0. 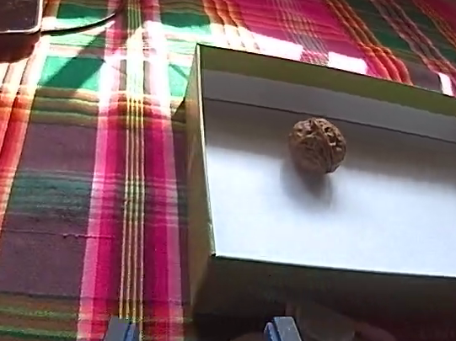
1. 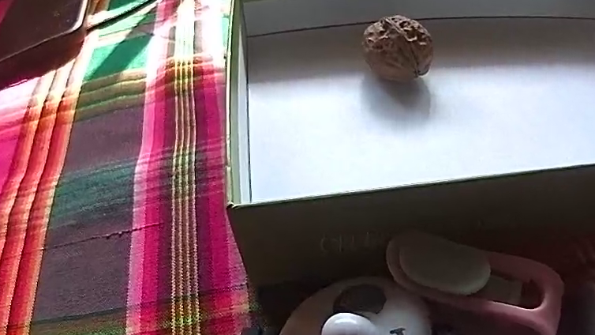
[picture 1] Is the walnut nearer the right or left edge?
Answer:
Right
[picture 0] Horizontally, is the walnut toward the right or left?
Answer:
Right
